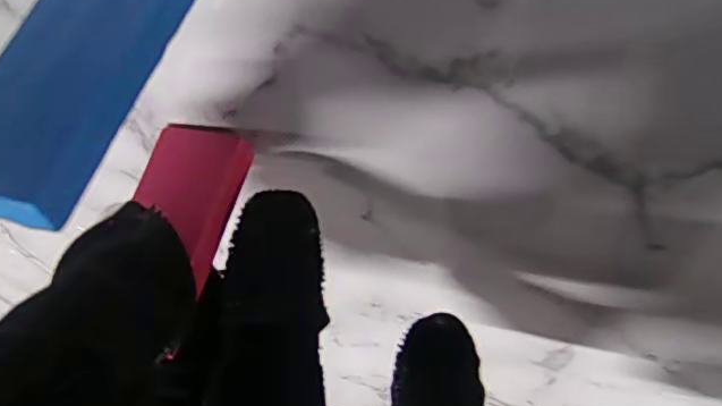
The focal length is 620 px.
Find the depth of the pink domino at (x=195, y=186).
I'd say 0.11 m.

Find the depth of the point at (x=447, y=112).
I'd say 0.10 m.

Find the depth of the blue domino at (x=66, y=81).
I'd say 0.07 m.

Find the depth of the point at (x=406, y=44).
I'd say 0.09 m.

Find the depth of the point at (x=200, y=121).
I'd say 0.12 m.

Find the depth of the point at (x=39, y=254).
I'd say 0.22 m.

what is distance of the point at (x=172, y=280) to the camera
The depth is 0.09 m.

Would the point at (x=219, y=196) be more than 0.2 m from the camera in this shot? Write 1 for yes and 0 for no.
0

